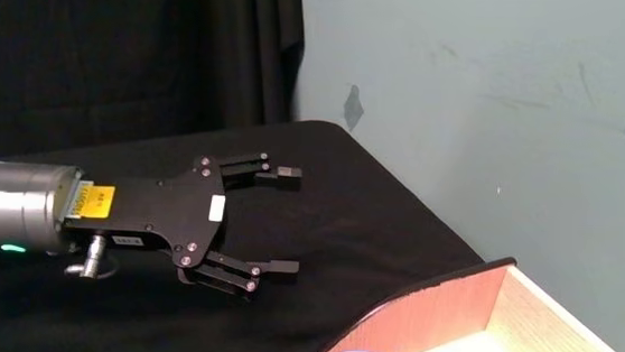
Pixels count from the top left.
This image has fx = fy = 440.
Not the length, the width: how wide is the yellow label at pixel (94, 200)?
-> 22 millimeters
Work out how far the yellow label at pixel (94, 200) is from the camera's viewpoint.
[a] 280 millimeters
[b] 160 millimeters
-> [a]
